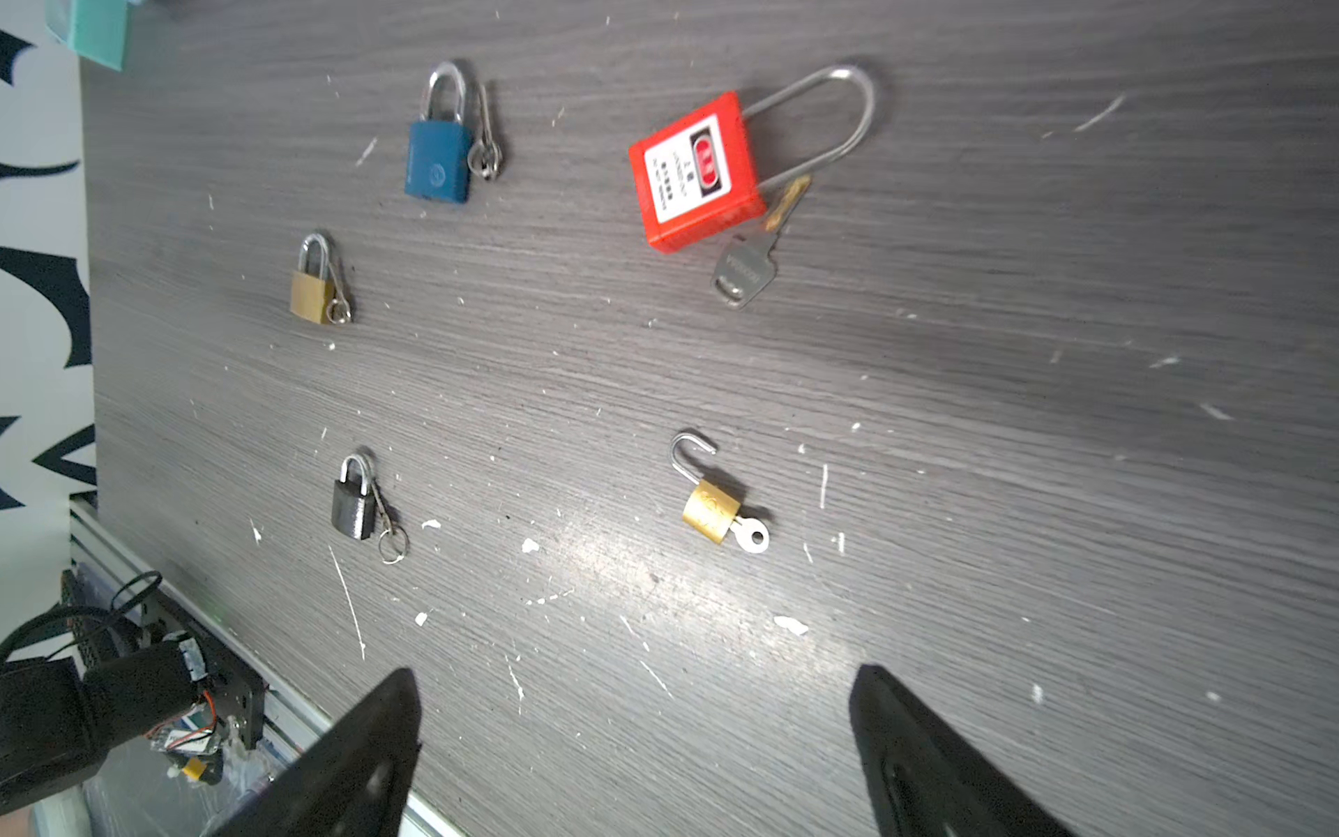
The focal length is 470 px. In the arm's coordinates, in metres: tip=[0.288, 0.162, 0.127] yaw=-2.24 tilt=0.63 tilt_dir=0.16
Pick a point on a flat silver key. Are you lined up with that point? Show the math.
Flat silver key: at (743, 272)
Going straight down, the gripper lands at: (763, 537)
Error right in the picture ~ -0.009 m
Error up in the picture ~ 0.102 m
Picture right, in the arm's axes = (cos(yaw), sin(yaw)) = (cos(-2.24), sin(-2.24)) = (-0.620, -0.784)
Picture up, in the arm's axes = (-sin(yaw), cos(yaw)) = (0.784, -0.620)
Move = error right * picture right + error up * picture up = -0.009 * (-0.620, -0.784) + 0.102 * (0.784, -0.620) = (0.086, -0.056) m
New position = tip + move = (0.288, 0.162) + (0.086, -0.056) = (0.374, 0.106) m
Length of the move = sqrt(0.086**2 + (-0.056)**2) = 0.103 m
Lined up (within 0.02 m)? 0.103 >= 0.02, so no
